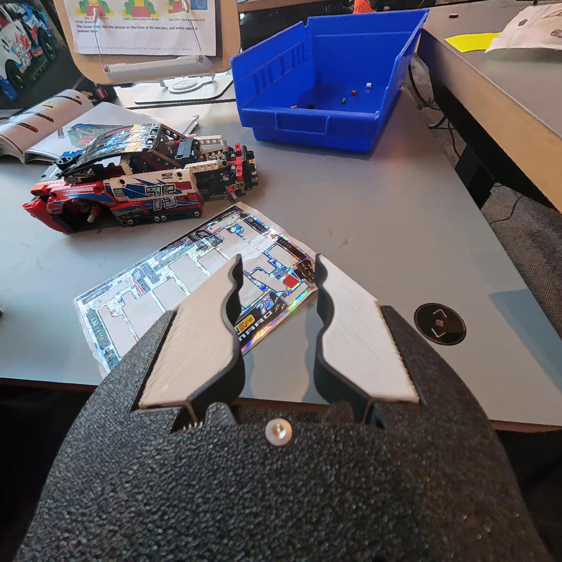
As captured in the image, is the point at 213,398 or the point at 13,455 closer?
the point at 213,398

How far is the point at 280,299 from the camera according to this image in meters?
0.20

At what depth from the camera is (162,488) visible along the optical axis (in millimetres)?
43

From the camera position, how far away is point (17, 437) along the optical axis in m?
0.24

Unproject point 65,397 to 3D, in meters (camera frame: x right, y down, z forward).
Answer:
(-0.248, 0.134, 0.271)

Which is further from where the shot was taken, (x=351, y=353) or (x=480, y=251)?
(x=480, y=251)

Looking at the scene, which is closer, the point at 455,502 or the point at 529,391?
the point at 455,502

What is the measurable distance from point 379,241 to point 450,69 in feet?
0.93

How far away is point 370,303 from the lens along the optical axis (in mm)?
96

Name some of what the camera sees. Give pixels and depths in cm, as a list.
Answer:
- round black button [439,324]: 17.9 cm
- grey table [380,219]: 25.3 cm
- shiny sticker sheet [170,282]: 22.9 cm
- blue bin [328,79]: 50.1 cm
- open instruction booklet [54,127]: 44.1 cm

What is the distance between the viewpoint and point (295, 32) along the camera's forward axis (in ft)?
1.37

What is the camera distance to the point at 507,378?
0.503 ft

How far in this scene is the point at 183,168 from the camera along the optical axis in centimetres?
27.6

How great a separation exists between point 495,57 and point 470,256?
259 mm

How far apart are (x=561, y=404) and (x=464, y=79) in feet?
1.13

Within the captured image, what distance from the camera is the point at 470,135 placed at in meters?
0.32

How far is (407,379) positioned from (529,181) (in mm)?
290

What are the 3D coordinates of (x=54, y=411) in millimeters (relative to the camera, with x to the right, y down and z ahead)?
(-251, 145, 261)
